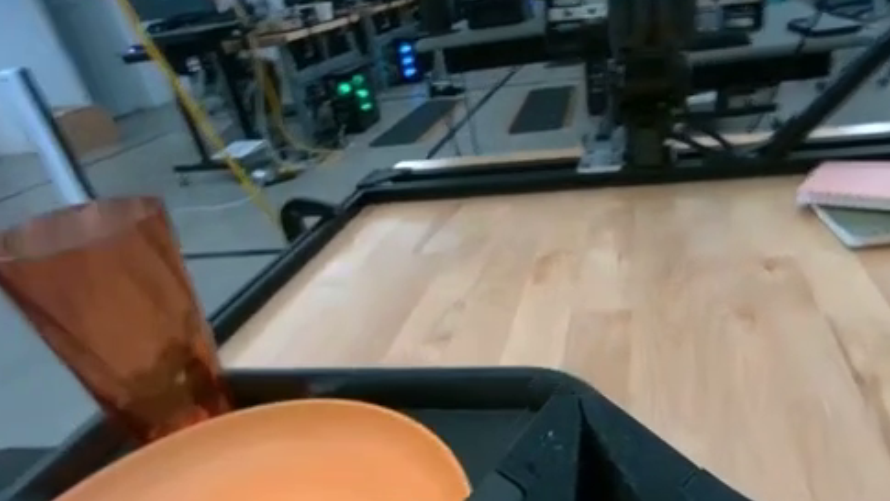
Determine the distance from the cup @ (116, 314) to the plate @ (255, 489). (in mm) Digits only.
128
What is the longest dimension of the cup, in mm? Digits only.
147
